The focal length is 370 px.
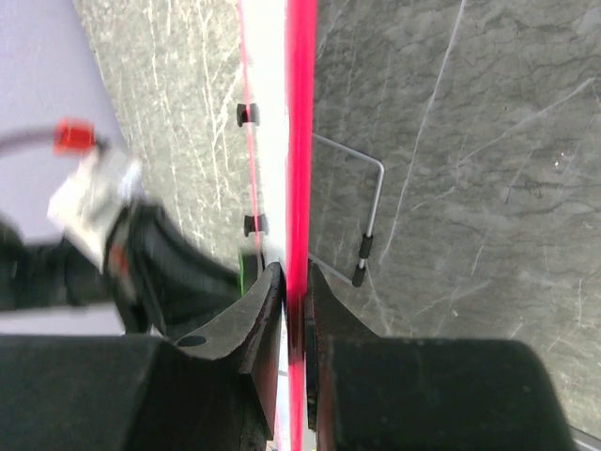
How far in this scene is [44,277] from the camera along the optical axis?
0.265 metres

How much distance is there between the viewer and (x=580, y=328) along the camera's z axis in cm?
25.6

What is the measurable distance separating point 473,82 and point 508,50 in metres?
0.026

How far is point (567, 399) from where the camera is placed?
28.5 cm

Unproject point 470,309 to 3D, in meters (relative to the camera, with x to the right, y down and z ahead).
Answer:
(0.140, 0.074, 0.315)

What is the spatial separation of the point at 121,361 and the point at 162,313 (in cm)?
27.9

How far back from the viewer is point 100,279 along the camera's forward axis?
269 millimetres

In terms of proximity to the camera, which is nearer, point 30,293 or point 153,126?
point 30,293

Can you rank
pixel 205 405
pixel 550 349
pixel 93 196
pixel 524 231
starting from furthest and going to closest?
1. pixel 550 349
2. pixel 524 231
3. pixel 93 196
4. pixel 205 405

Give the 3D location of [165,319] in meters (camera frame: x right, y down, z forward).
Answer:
(-0.112, 0.076, 0.290)

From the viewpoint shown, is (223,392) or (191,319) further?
(191,319)

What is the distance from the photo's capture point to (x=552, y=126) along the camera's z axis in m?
0.218

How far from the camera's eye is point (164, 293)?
0.287 meters

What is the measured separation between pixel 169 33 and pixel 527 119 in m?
0.433

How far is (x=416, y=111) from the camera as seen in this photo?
27.6 centimetres

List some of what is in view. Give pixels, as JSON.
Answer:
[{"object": "thin wire stand", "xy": [373, 211]}]

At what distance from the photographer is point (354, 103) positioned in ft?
1.027

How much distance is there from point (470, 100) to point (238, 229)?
0.383 m
